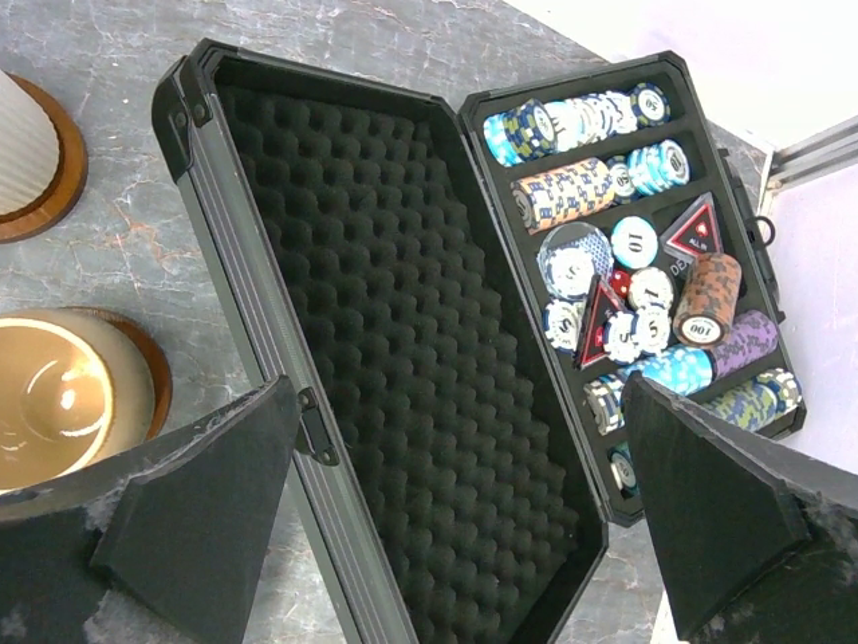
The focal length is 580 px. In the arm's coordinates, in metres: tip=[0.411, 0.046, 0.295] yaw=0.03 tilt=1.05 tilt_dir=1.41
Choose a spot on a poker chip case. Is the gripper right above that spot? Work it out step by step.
Poker chip case: pixel (366, 244)
Spot straight below the gripper: (369, 395)
Gap right in the image ≈ 0.001 m
Gap up in the image ≈ 0.084 m
Image right, in the arm's axes = (cos(yaw), sin(yaw)) = (cos(0.03), sin(0.03)) = (1.000, 0.030)
Image up, in the arm's axes = (-sin(yaw), cos(yaw)) = (-0.030, 1.000)
Move = gap right · image right + gap up · image up = 0.001 · (1.000, 0.030) + 0.084 · (-0.030, 1.000) = (-0.002, 0.084) m
New position = tip + move = (0.411, 0.046) + (-0.002, 0.084) = (0.409, 0.130) m
Length of the move = √((-0.002)² + 0.084²) = 0.084 m
Lined up (within 0.02 m)? 0.084 ≥ 0.02, so no
